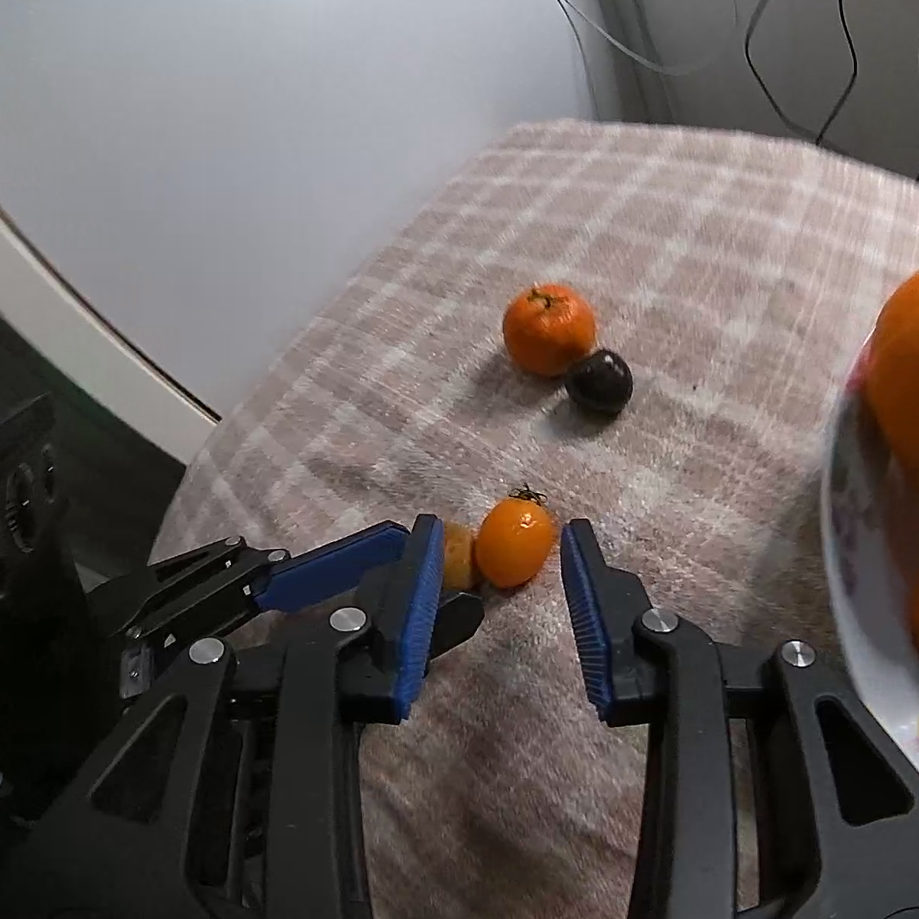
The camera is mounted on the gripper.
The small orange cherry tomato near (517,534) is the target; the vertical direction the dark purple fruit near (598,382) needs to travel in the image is down.
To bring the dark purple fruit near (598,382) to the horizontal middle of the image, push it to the left.
